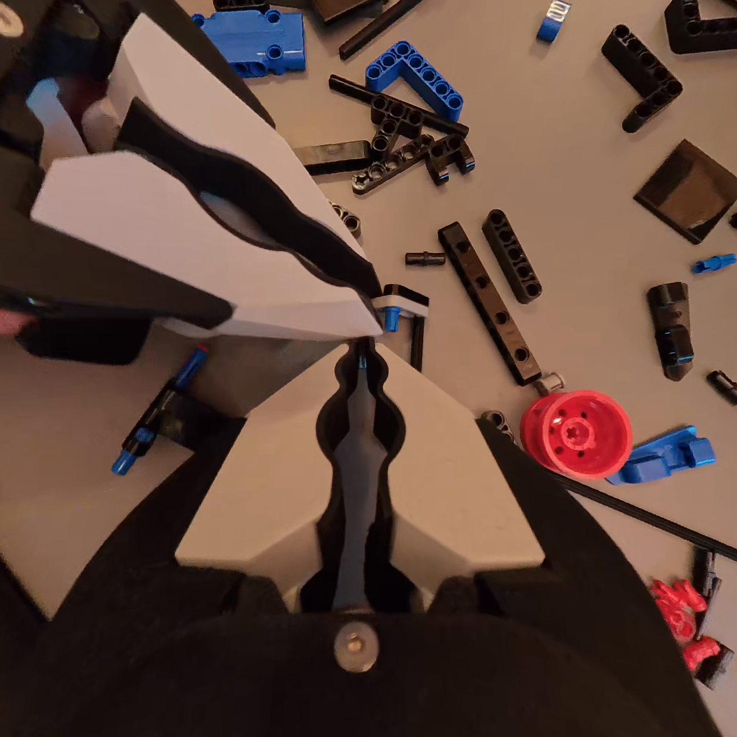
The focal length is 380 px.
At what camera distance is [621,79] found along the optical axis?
6.82 inches

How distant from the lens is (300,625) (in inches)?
1.97

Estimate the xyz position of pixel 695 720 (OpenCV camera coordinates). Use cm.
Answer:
(4.0, 4.3, 4.6)

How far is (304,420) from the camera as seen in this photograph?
93 millimetres

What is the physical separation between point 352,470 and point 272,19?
0.195m

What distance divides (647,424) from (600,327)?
4.2 centimetres

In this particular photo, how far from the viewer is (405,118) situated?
16.3 centimetres

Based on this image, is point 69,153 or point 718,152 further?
point 718,152

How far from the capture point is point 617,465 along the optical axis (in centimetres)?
13.1

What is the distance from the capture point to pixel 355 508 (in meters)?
0.148

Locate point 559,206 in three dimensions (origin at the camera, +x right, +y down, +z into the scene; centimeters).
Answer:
(8.0, -6.7, 16.6)

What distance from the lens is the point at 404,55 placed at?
16.5 cm

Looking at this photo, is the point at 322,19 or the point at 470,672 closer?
the point at 470,672

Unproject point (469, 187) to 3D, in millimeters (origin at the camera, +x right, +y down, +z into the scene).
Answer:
(42, -76, 167)

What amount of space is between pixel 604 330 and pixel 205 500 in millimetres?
159

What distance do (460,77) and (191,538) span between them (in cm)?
20.2

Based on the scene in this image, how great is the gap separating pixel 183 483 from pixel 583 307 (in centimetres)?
15.8

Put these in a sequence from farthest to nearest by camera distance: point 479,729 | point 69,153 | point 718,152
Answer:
1. point 718,152
2. point 69,153
3. point 479,729

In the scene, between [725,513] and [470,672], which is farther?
[725,513]

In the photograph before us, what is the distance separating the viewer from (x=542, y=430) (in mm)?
133

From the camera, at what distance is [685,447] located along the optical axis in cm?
14.7

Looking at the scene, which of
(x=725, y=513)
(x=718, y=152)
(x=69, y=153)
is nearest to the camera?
(x=69, y=153)

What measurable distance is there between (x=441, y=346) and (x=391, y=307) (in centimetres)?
3.0
